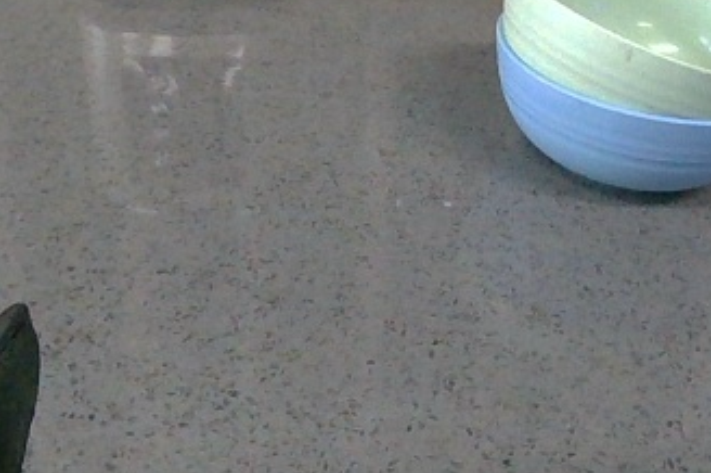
left or right for the blue bowl at (610, 144) right
How far would my fingertips travel in a straight line to get to the green bowl at (621, 7) in centimetres? 38.2cm
Is the blue bowl at (610, 144) still farther away than 41cm along the line the tool tip is pointing? no
